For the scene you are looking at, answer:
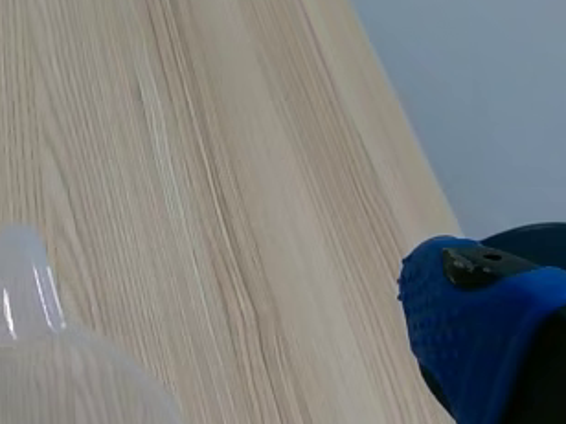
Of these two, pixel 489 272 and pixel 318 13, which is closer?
pixel 489 272

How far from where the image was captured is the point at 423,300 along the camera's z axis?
0.372 feet

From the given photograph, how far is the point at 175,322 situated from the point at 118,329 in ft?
0.101

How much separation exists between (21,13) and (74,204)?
126 mm

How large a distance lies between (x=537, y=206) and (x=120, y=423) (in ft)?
2.350

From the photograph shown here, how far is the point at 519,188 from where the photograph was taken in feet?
2.703

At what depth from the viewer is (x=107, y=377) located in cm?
18.7

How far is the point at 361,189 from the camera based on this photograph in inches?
19.09

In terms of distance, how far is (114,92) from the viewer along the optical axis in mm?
388

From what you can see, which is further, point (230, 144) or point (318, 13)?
point (318, 13)

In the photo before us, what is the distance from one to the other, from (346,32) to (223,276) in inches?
12.77

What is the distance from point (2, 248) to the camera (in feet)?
0.653

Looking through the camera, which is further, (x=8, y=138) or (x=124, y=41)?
(x=124, y=41)

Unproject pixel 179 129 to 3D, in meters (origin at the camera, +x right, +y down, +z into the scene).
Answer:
(-0.059, -0.047, 0.406)

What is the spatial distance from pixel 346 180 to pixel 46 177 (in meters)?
0.216

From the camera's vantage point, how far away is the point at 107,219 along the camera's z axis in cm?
33.2

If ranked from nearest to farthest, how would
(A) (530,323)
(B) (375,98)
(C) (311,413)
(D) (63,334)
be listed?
(A) (530,323), (D) (63,334), (C) (311,413), (B) (375,98)

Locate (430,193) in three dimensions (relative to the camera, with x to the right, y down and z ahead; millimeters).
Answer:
(104, -13, 541)

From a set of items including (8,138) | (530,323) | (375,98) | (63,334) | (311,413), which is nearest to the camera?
(530,323)

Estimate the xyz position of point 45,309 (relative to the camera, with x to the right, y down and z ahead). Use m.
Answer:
(-0.064, 0.026, 0.186)

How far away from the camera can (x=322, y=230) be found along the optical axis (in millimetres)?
432

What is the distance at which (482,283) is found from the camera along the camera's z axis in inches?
3.93

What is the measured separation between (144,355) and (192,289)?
4.9cm
